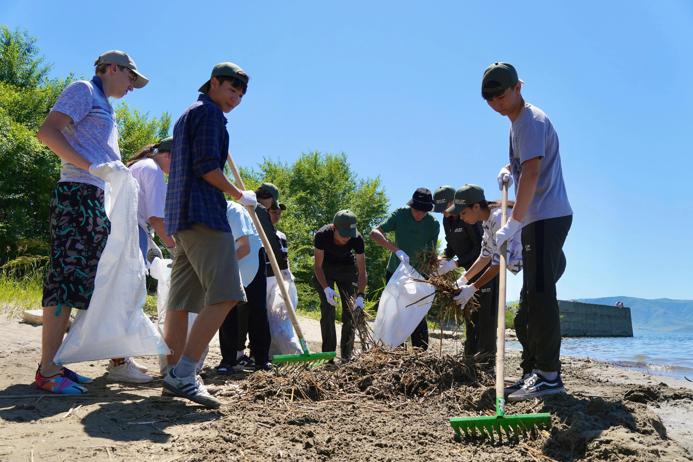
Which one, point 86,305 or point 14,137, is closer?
point 86,305

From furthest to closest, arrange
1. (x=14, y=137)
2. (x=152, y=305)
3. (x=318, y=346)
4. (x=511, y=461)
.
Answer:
(x=14, y=137) > (x=152, y=305) > (x=318, y=346) > (x=511, y=461)

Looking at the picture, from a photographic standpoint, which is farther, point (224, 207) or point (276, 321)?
point (276, 321)

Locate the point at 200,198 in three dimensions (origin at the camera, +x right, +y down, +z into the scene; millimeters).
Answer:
(-830, -184, 2559)

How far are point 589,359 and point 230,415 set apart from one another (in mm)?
4816

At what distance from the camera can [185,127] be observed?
2.61m

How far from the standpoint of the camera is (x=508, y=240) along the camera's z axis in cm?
331

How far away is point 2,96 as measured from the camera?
1622 centimetres

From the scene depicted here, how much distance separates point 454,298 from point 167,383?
2206 millimetres

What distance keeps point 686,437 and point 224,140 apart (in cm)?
294

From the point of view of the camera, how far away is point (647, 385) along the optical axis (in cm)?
318

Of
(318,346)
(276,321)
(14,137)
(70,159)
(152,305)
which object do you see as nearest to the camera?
(70,159)

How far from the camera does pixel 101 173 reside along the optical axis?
8.57 ft

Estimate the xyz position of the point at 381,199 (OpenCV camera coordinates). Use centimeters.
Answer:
(189, -174, 2462)

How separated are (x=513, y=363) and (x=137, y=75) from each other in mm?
4496

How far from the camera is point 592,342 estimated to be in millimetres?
11117

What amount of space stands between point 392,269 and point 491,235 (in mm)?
1563

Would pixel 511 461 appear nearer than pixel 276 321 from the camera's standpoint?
Yes

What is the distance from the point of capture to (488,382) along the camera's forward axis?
3.00 meters

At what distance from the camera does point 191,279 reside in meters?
2.78

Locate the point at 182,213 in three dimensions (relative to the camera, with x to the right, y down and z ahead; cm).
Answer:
(-93, -10, 257)

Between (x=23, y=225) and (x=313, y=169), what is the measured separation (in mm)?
15462

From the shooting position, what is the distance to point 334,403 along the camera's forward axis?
265 centimetres
